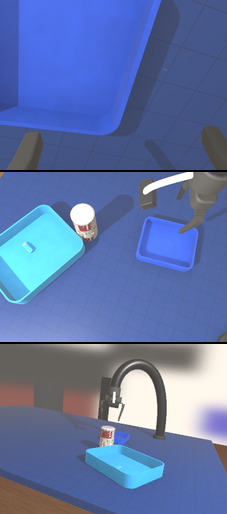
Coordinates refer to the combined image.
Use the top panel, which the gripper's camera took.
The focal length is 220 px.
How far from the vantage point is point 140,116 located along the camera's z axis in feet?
0.905

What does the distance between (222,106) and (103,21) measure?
18.1 centimetres

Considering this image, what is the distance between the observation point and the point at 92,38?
212 mm

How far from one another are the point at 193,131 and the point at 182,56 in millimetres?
117

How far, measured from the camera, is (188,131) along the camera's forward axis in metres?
0.298

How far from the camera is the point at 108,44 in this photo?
217mm

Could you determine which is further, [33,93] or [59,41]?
[33,93]

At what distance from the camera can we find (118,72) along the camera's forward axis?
235 millimetres

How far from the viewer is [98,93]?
0.814ft

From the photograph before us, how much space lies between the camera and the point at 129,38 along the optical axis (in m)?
0.215

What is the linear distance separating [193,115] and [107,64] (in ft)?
0.434

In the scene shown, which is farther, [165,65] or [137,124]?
[137,124]

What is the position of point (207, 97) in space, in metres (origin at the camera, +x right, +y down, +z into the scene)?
(0.111, 0.015, 0.268)

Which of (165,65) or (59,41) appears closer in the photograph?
(59,41)

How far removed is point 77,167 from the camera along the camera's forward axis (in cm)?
32.0

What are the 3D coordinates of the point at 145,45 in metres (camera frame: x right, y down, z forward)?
(0.027, -0.034, 0.192)

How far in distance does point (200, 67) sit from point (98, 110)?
0.122m

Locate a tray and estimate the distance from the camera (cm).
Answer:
(61, 55), 21.9 cm
